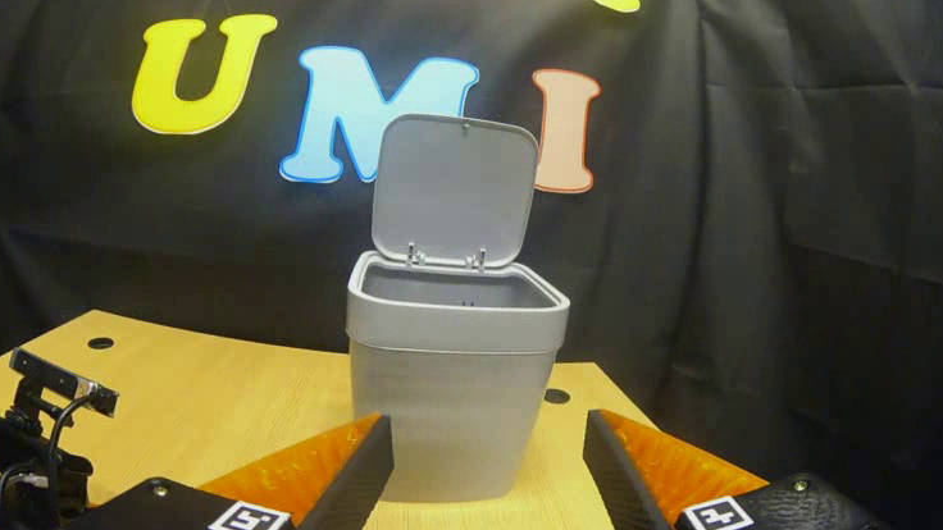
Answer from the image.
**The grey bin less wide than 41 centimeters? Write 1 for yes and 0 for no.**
1

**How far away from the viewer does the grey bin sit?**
About 32.5 centimeters.

